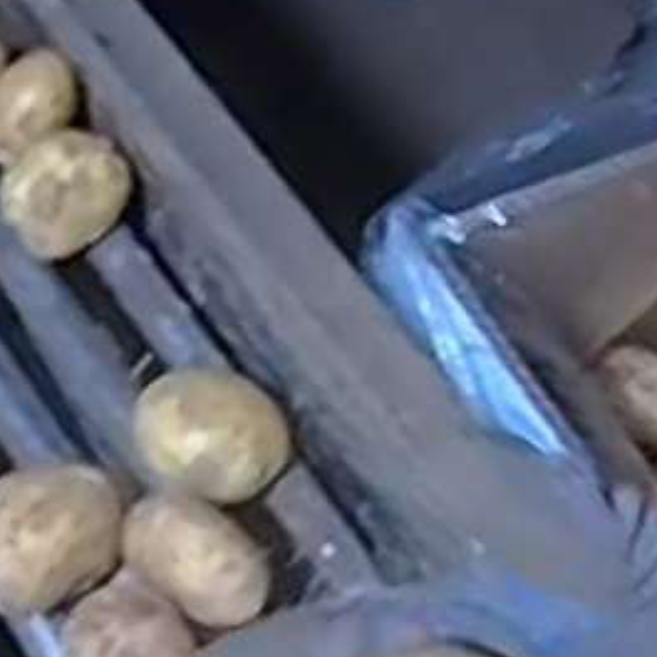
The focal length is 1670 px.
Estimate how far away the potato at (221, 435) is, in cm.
57.4
